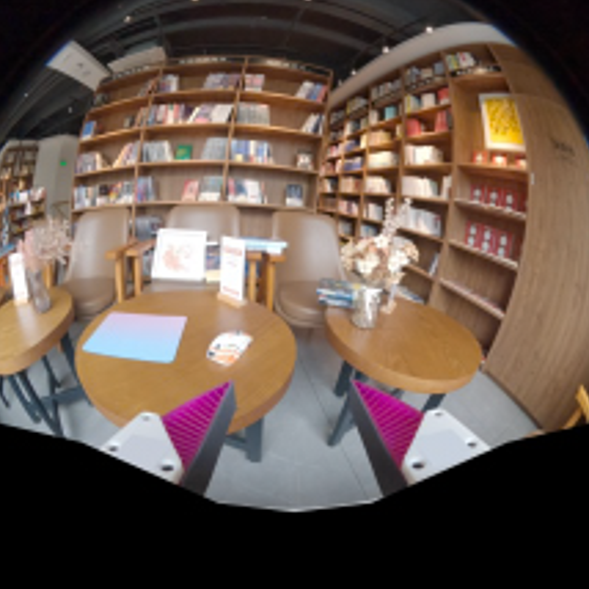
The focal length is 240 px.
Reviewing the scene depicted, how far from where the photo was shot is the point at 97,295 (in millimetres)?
841

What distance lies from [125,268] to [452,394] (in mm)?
2055

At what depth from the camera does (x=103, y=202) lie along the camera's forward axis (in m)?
1.648

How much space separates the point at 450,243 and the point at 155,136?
9.660 feet

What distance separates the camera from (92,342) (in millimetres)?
423

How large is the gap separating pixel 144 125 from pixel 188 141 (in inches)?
21.09

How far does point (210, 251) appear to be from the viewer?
1230 millimetres

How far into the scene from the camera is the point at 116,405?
0.301 meters

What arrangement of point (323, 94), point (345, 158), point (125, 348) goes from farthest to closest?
point (345, 158), point (323, 94), point (125, 348)

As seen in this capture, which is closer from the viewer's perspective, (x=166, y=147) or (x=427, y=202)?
(x=166, y=147)

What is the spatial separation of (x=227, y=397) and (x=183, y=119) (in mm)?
2380

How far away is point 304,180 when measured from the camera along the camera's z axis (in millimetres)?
2322

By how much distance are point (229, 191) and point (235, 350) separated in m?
1.845

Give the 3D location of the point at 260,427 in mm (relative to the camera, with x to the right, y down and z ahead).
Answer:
(-104, 406, 648)

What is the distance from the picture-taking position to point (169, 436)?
0.270 ft

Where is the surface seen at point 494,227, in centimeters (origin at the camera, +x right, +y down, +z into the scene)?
(174.3, -58.6, 147.7)

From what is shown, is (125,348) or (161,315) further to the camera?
(161,315)

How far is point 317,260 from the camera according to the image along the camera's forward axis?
56.75 inches

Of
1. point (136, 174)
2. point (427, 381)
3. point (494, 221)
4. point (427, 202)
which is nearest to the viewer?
point (427, 381)

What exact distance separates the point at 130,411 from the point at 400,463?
1.386 ft

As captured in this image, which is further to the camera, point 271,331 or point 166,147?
point 166,147

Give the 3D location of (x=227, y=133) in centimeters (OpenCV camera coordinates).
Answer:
(-64.5, -153.8, 185.7)

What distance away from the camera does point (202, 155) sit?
1.765 metres
